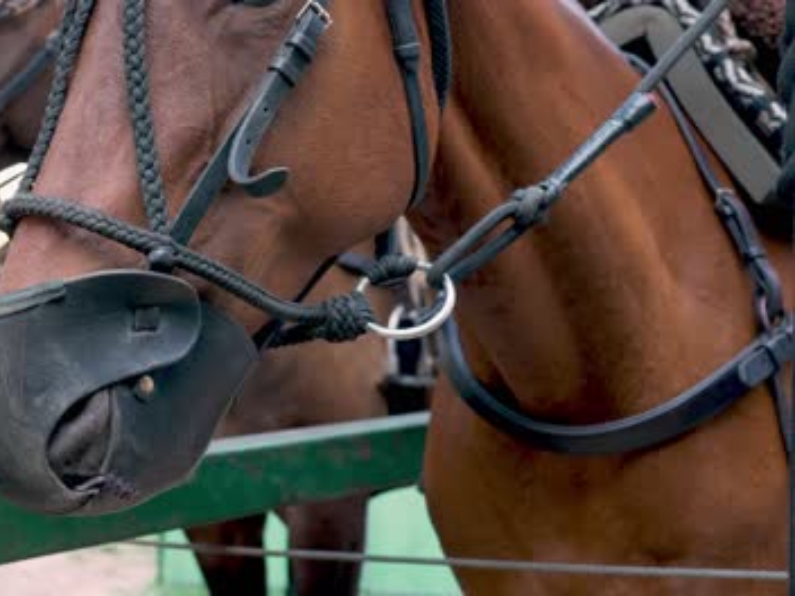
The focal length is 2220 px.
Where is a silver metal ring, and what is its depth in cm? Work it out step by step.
Location: (423, 326)
Endpoints: (367, 328), (455, 305)
Apparent span = √((455 - 367)² + (328 - 305)²) = 91 px
True span ≈ 7.2 cm
Depth = focal length · true span / apparent span = 2220 · 7.2 / 91 = 175.6 cm
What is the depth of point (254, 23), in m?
1.624
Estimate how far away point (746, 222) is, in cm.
201.6
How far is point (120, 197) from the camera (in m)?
1.568
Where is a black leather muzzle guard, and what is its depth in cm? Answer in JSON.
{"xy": [100, 382], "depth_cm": 153.9}
